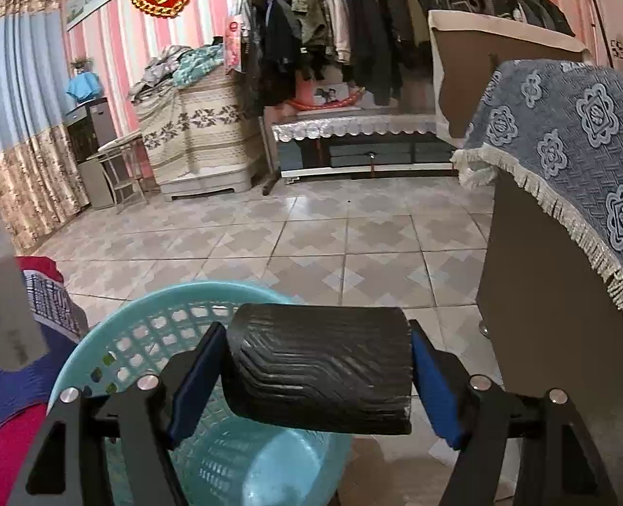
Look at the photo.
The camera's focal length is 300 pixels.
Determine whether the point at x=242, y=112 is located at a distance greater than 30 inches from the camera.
yes
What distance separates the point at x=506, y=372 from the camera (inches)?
Its depth is about 21.0 inches.
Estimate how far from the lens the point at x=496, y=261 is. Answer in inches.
23.1 inches.
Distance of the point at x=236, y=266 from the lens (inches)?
Around 46.9 inches.
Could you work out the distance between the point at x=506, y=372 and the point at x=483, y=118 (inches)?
~22.2 inches
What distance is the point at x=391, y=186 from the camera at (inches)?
The point at x=391, y=186 sits about 65.8 inches away.
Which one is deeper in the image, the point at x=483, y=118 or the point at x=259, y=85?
Looks like the point at x=259, y=85.
